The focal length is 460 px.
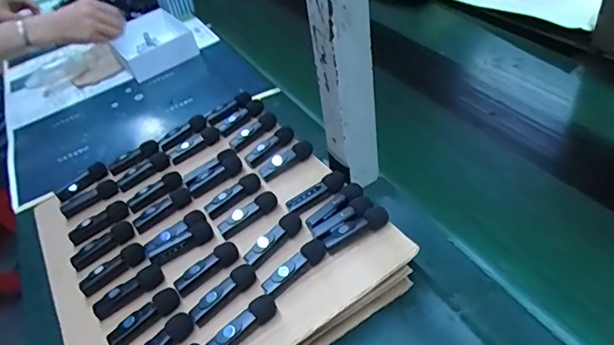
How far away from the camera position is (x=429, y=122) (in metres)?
0.63

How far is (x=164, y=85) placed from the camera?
78.0 cm

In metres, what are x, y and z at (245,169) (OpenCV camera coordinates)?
(-0.067, -0.004, 0.499)

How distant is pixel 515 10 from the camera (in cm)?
72.3

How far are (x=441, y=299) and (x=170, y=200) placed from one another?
29.2 cm

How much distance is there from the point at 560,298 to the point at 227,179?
0.34m

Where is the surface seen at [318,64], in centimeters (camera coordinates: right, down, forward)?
(1.0, -10.1, 42.9)

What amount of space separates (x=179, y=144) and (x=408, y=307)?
32.5 centimetres

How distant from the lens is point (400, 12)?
0.86m

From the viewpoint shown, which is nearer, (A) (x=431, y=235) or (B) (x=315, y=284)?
(B) (x=315, y=284)

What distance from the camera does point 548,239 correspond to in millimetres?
463

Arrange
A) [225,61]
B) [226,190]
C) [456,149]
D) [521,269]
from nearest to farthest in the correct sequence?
[521,269]
[226,190]
[456,149]
[225,61]

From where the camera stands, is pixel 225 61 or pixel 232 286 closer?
pixel 232 286

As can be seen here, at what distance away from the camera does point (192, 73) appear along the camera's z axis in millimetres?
798

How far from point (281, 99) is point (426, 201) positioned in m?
0.29

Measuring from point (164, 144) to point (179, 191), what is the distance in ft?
0.30

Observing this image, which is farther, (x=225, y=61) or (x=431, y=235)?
(x=225, y=61)

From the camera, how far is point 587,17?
66.1 centimetres

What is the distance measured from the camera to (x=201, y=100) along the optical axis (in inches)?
28.55

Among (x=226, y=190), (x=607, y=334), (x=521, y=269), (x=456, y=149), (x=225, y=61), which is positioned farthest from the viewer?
(x=225, y=61)

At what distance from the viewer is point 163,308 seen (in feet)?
1.32

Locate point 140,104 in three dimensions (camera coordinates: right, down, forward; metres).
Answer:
(-0.275, -0.112, 0.758)

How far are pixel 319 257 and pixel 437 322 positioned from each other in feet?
0.38
